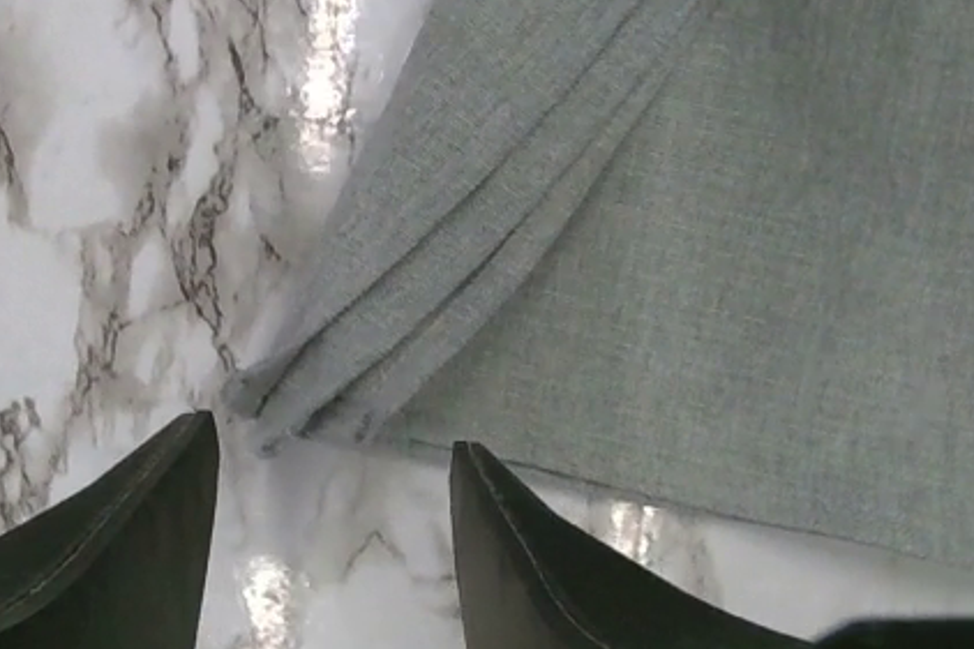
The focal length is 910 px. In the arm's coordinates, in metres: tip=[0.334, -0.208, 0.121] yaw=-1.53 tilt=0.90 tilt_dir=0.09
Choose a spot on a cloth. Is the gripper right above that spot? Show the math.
Cloth: at (712, 222)
Where the gripper would land: (356, 431)
Offset right in the image ≈ 0.096 m
Offset up in the image ≈ 0.055 m
Image right, in the arm's axes = (cos(yaw), sin(yaw)) = (cos(-1.53), sin(-1.53)) = (0.041, -0.999)
Image up, in the arm's axes = (-sin(yaw), cos(yaw)) = (0.999, 0.041)
Move = offset right × image right + offset up × image up = 0.096 × (0.041, -0.999) + 0.055 × (0.999, 0.041) = (0.059, -0.094) m
New position = tip + move = (0.334, -0.208) + (0.059, -0.094) = (0.393, -0.302) m
Distance to move = √(0.059² + (-0.094)²) = 0.111 m
Lined up (within 0.02 m)? 0.111 ≥ 0.02, so no
